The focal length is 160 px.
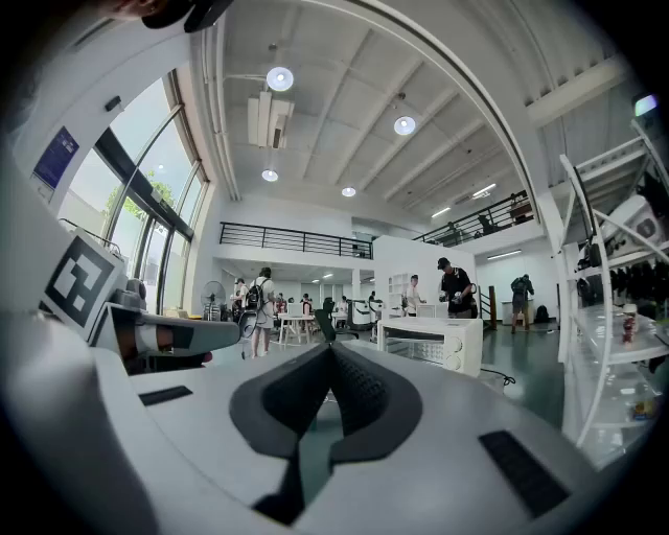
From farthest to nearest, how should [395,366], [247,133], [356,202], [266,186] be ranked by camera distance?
[356,202]
[266,186]
[247,133]
[395,366]

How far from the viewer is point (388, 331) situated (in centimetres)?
73.3

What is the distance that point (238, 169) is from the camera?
176.98 inches

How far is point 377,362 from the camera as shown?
0.071m

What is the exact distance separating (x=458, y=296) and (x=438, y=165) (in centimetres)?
461.7

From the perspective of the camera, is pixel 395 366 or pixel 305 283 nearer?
pixel 395 366

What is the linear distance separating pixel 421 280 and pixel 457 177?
387.0cm

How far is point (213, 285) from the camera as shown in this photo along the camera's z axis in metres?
3.544

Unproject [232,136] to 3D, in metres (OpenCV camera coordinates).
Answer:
(-2.831, -3.648, 3.270)

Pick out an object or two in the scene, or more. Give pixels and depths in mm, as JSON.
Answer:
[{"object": "oven", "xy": [434, 342], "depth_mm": 505}]

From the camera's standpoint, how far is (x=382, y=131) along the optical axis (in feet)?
11.753

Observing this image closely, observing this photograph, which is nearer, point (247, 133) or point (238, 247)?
point (247, 133)

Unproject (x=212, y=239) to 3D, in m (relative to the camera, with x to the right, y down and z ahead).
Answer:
(-3.729, -0.794, 4.195)

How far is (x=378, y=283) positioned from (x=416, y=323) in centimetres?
517.4

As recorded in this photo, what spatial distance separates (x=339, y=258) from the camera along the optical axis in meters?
5.754

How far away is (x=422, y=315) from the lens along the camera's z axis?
2112mm

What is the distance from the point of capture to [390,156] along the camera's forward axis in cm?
420.1

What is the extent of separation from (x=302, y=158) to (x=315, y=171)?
31.97 inches
